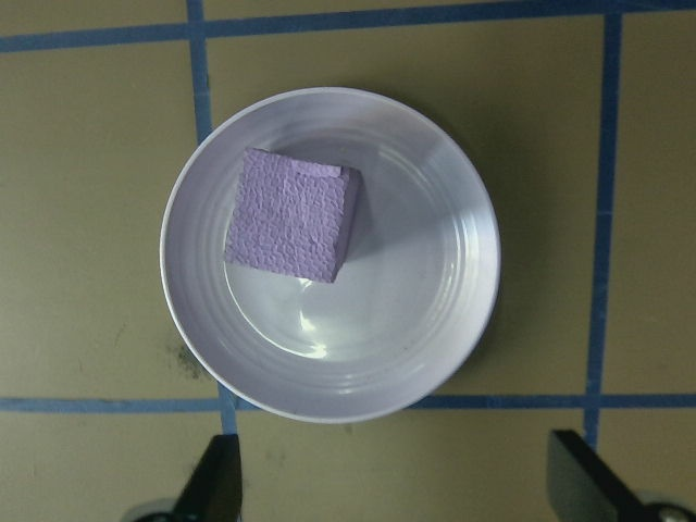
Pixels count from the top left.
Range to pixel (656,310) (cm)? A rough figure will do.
I'd estimate 31 cm.

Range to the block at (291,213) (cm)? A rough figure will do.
Depth: 26 cm.

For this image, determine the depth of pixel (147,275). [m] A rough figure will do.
It's about 0.33 m away.

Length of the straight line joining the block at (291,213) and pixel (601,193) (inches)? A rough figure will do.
It comes to 7 in.

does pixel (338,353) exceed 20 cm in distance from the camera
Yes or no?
yes

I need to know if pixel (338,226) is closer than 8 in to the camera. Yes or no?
no

